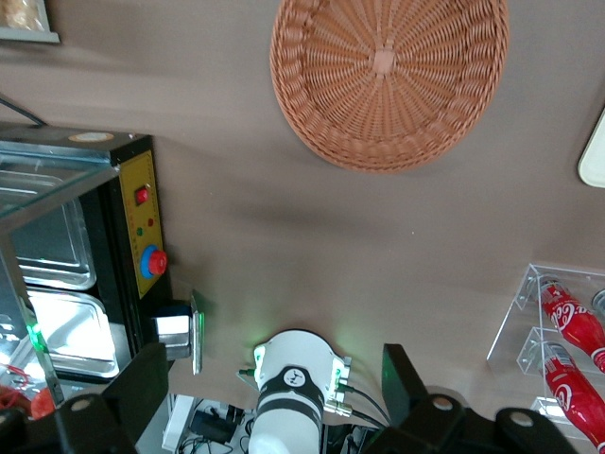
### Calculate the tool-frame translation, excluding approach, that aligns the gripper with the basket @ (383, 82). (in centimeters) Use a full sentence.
It's 12.3cm to the right and 19.9cm up in the gripper's frame.

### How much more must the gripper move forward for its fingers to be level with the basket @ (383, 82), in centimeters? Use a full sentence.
Along the tool axis, the basket @ (383, 82) sits beyond the tool tip by 38.3cm.

